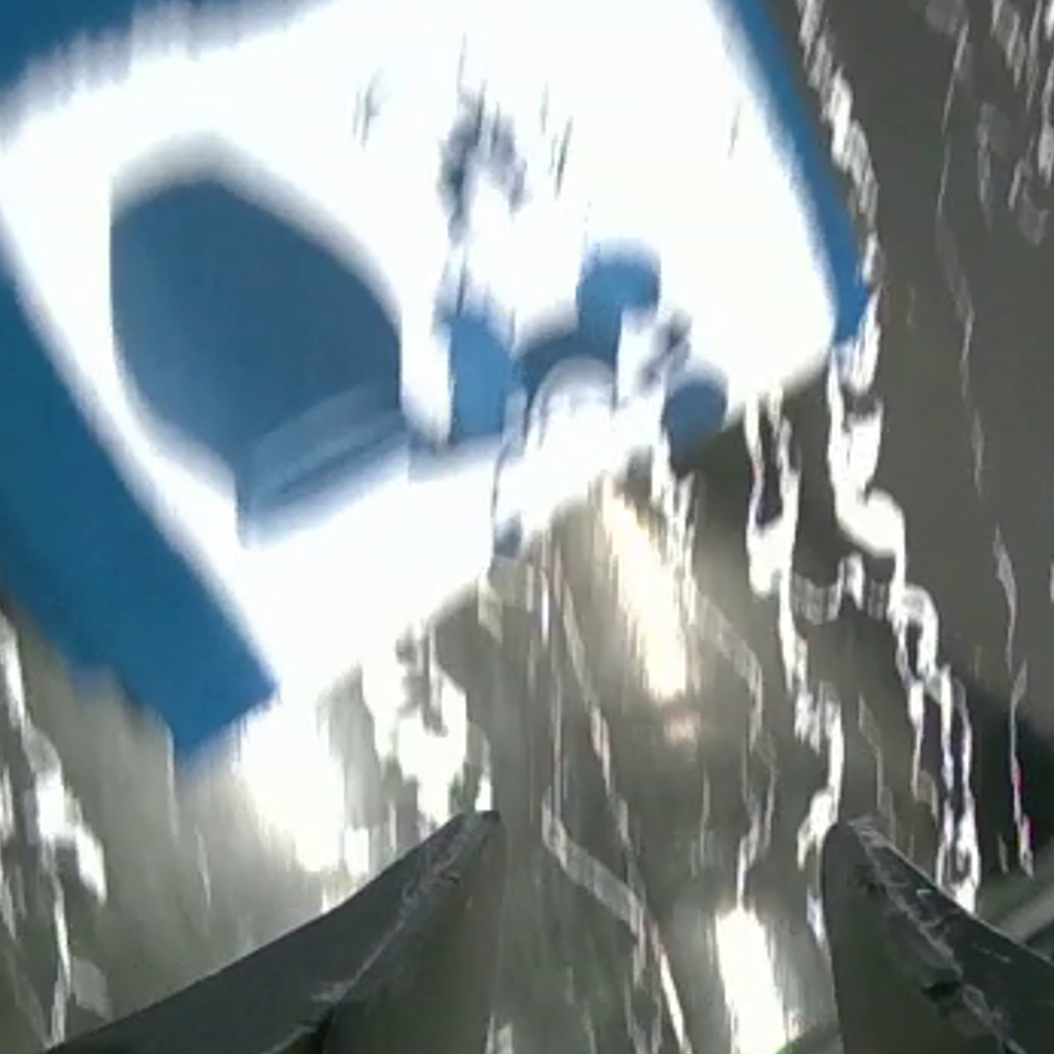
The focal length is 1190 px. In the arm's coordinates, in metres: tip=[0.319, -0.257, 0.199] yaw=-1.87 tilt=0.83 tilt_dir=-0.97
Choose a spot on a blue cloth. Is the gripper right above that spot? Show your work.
Blue cloth: pixel (162, 318)
Going straight down, the gripper lands at: (294, 631)
Gap right in the image: about -0.022 m
Gap up in the image: about 0.068 m
Image right, in the arm's axes = (cos(yaw), sin(yaw)) = (cos(-1.87), sin(-1.87)) = (-0.295, -0.956)
Image up, in the arm's axes = (-sin(yaw), cos(yaw)) = (0.956, -0.295)
Move = gap right * image right + gap up * image up = -0.022 * (-0.295, -0.956) + 0.068 * (0.956, -0.295) = (0.071, 0.001) m
Target = tip + move = (0.319, -0.257) + (0.071, 0.001) = (0.390, -0.256) m
Distance to move = sqrt(0.071^2 + 0.001^2) = 0.071 m
Lined up (within 0.02 m)? 0.071 >= 0.02, so no
